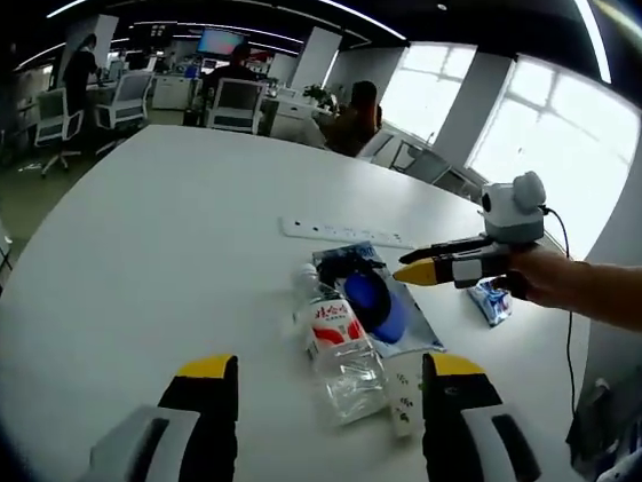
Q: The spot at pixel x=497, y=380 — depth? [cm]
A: 25.7 cm from the camera.
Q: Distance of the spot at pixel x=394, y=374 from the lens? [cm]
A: About 18.9 cm.
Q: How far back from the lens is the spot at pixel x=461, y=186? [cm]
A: 205.8 cm.
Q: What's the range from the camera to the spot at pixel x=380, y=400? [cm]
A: Roughly 18.2 cm.
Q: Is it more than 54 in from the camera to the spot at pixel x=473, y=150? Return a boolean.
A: True
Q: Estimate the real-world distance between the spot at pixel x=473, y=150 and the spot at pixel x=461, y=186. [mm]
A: Around 716 mm, point to point.
